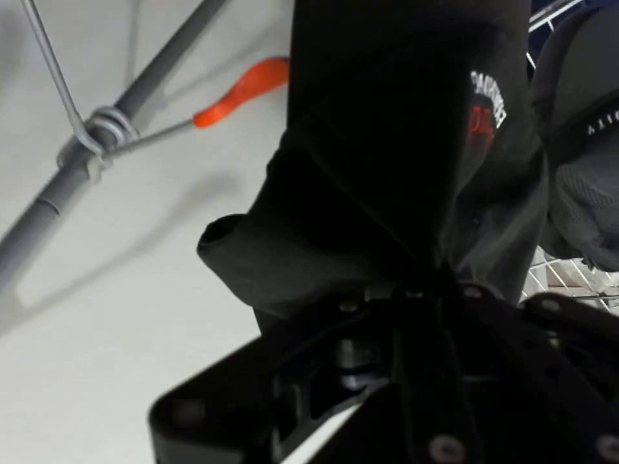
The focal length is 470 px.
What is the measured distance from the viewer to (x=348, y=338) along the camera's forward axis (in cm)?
11.6

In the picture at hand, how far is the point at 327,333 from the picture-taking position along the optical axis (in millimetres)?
110

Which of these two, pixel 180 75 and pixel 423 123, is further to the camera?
pixel 180 75

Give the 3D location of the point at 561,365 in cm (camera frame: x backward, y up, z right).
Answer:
(-8.9, -2.6, 4.9)

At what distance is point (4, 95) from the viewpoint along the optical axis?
68.9cm

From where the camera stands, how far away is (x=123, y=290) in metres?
0.67

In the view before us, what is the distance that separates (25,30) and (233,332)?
56.2cm

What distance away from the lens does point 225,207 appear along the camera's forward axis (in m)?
0.83

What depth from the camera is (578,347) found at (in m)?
0.11

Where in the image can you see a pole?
(69, 180)

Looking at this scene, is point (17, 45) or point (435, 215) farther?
point (17, 45)

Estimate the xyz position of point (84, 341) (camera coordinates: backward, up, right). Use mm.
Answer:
(-618, -139, -285)

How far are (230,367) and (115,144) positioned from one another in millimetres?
565

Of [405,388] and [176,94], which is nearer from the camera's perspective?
[405,388]

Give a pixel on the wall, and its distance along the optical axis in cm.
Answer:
[130, 374], 63.6 cm

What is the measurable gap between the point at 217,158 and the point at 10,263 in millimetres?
443

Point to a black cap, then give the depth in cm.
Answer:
[382, 174], 14.7 cm

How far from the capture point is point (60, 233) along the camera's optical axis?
2.138 ft

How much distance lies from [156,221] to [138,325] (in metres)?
0.17

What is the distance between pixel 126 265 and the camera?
0.69m

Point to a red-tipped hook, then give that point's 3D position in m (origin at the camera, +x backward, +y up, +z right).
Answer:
(243, 90), at (-0.407, 0.121, -0.056)
